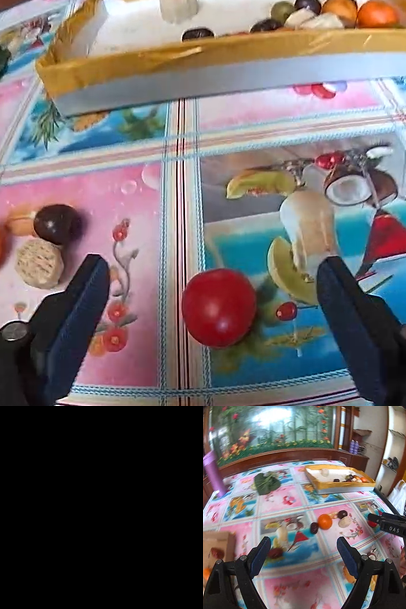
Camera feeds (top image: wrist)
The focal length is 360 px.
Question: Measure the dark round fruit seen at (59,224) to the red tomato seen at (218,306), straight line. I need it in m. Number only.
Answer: 0.093

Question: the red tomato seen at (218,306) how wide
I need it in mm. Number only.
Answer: 30

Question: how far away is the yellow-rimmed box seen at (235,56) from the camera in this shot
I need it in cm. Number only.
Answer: 21.5

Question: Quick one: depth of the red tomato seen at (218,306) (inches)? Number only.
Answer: 4.9

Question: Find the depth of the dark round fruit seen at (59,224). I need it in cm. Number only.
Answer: 16.7

